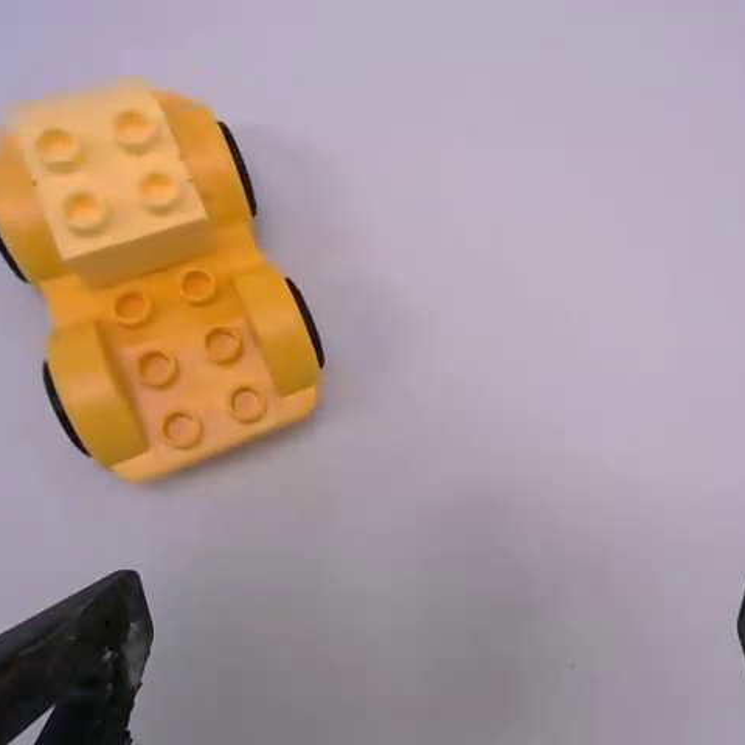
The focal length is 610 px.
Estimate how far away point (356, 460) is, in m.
0.173
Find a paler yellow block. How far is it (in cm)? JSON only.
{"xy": [112, 180], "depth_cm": 13.5}
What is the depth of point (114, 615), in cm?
8.6
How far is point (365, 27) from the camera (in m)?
0.206
